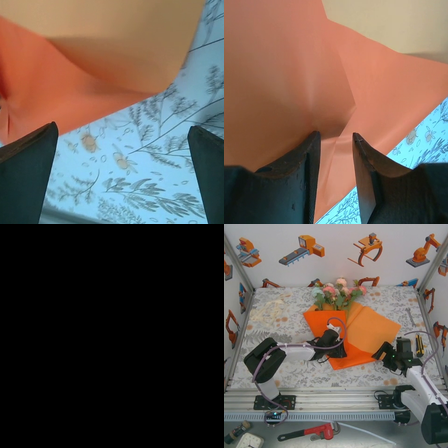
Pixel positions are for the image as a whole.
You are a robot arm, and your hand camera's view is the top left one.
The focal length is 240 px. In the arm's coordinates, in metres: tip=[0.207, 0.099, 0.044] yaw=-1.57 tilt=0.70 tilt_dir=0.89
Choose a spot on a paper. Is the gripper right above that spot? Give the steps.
Paper: at (82, 15)
Where the gripper would land: (146, 109)
Offset right in the image ≈ -0.054 m
Offset up in the image ≈ 0.062 m
Image right, in the arm's axes = (cos(yaw), sin(yaw)) = (cos(-1.57), sin(-1.57)) = (0.001, -1.000)
Image up, in the arm's axes = (-sin(yaw), cos(yaw)) = (1.000, 0.001)
Move = offset right * image right + offset up * image up = -0.054 * (0.001, -1.000) + 0.062 * (1.000, 0.001) = (0.062, 0.054) m
New position = tip + move = (0.207, 0.099) + (0.062, 0.054) = (0.269, 0.153) m
Length of the move = sqrt(0.062^2 + 0.054^2) = 0.082 m
Lined up (within 0.02 m)? 0.082 >= 0.02, so no
